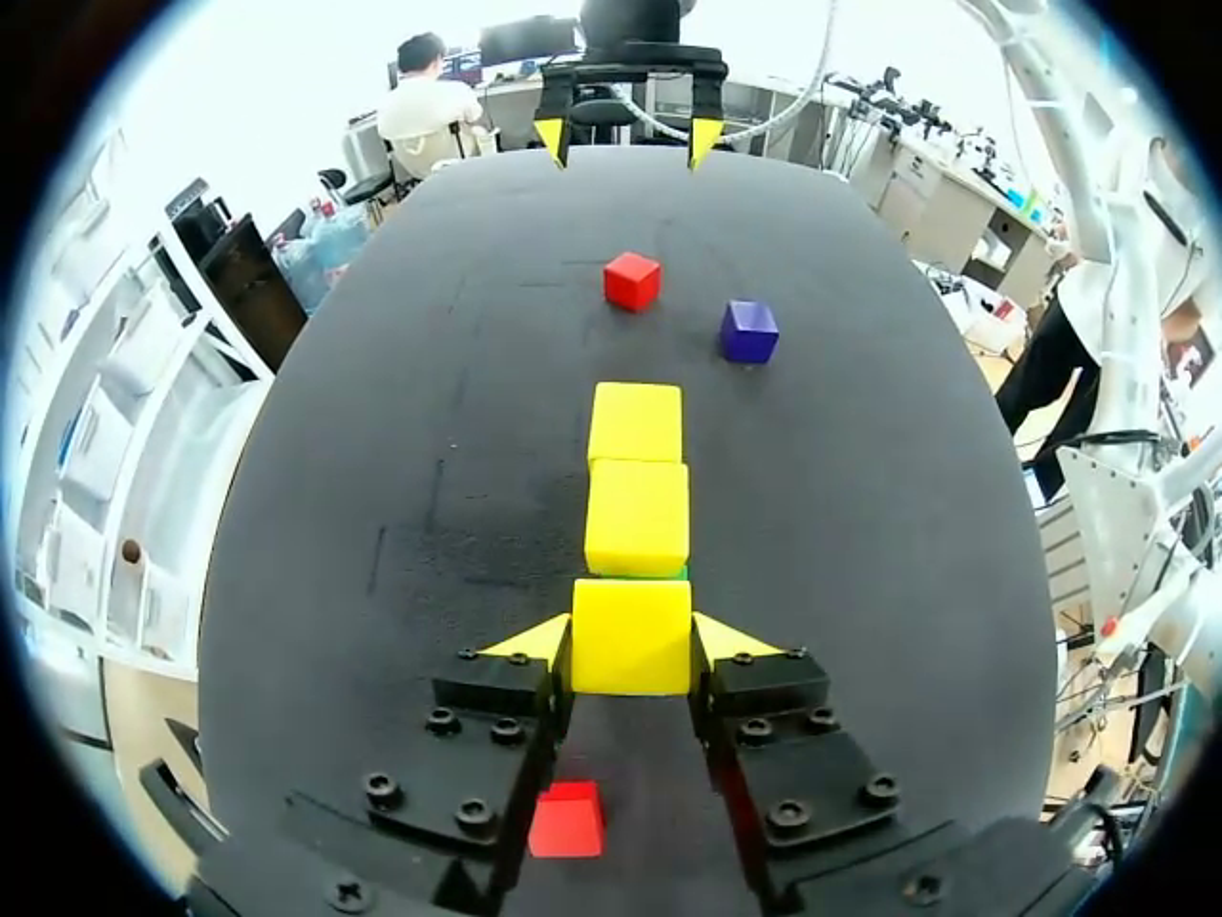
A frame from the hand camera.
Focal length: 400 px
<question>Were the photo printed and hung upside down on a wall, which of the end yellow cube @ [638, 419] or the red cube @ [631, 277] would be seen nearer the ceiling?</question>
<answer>the end yellow cube</answer>
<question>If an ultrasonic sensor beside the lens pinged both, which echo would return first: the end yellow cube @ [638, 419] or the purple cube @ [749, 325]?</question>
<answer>the end yellow cube</answer>
